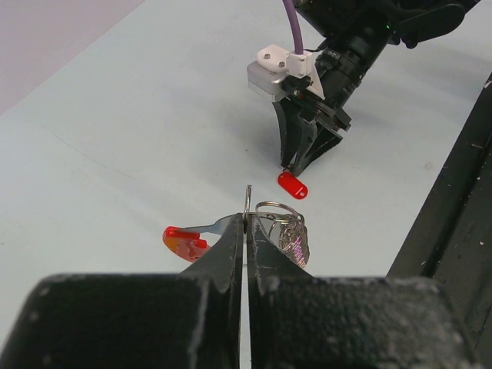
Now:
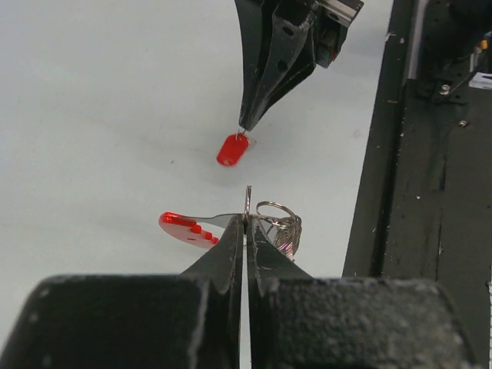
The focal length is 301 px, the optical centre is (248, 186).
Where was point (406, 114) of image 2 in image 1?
[488, 160]
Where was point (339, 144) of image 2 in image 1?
[407, 172]
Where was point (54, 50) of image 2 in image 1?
[178, 43]
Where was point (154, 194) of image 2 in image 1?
[224, 172]
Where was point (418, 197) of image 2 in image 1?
[481, 243]
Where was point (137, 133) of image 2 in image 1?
[224, 120]
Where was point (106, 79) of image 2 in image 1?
[211, 73]
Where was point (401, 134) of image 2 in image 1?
[478, 178]
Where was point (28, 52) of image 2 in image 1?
[159, 42]
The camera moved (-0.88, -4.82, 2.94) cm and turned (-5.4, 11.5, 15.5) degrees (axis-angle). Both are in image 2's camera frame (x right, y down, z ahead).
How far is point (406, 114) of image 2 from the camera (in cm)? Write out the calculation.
In image 1: (488, 160)
Lens distortion: small
With the camera's turn undone = (488, 160) rotated by (5.4, -11.5, -15.5) degrees = (389, 87)
Disparity in y = 87 - 114 = -27 px
Pixels from centre = 87 - 186 = -99 px
Depth = (focal length * move down - pixels from centre * move ahead) / disparity = (301 * (-4.82) - (-99) * 2.94) / (-27) = (-1450.82 - (-291.06)) / (-27) = -1159.76 / (-27) = 43.0 cm
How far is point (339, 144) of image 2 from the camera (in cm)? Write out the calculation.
In image 1: (407, 172)
Lens distortion: small
With the camera's turn undone = (407, 172) rotated by (5.4, -11.5, -15.5) degrees = (326, 114)
Disparity in y = 114 - 144 = -30 px
Pixels from centre = 114 - 186 = -72 px
Depth = (focal length * move down - pixels from centre * move ahead) / disparity = (301 * (-4.82) - (-72) * 2.94) / (-30) = (-1450.82 - (-211.68)) / (-30) = -1239.14 / (-30) = 41.3 cm
